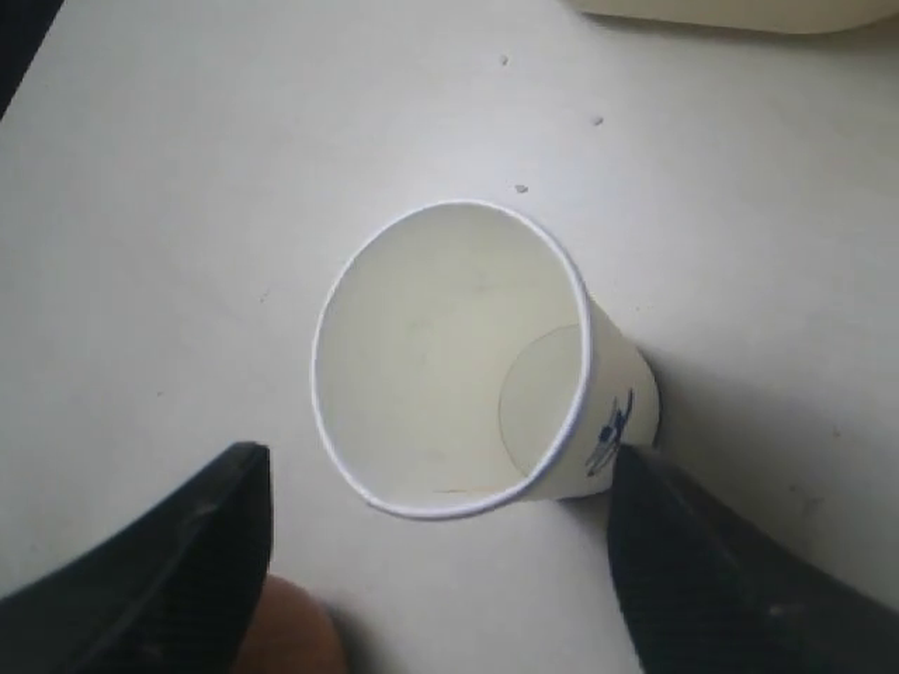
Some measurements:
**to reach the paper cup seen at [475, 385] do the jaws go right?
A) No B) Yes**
B

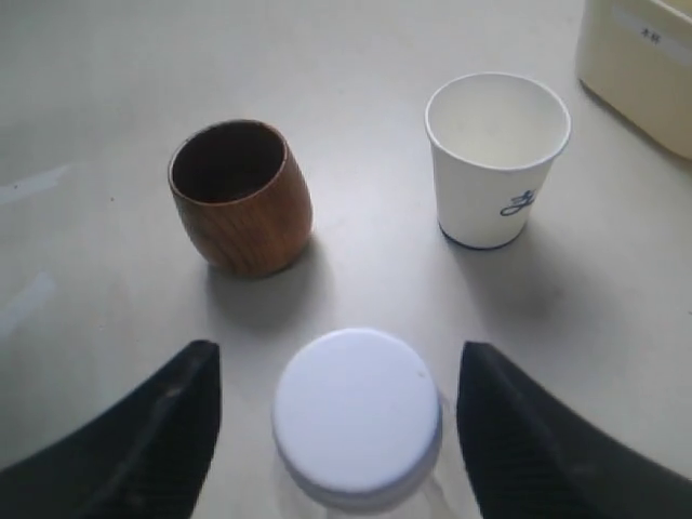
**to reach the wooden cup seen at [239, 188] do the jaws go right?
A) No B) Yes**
A

